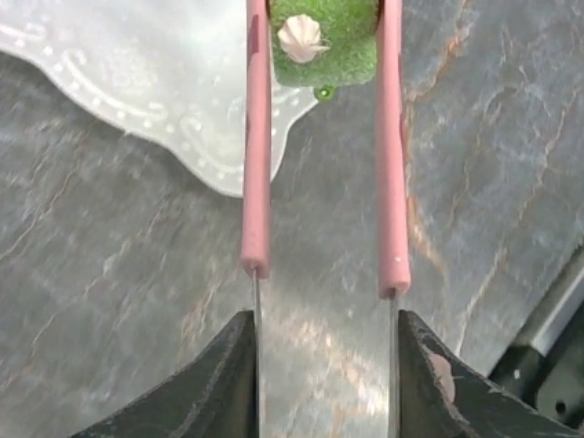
Q1. Depth of point column 97, row 13 from the viewer?
A1. 24.8 cm

Q2. Checking: how far is point column 364, row 157 from my camera right now?
A2. 27.4 cm

Q3. How far does point column 17, row 116 sit from point column 17, row 51?
A3. 2.8 cm

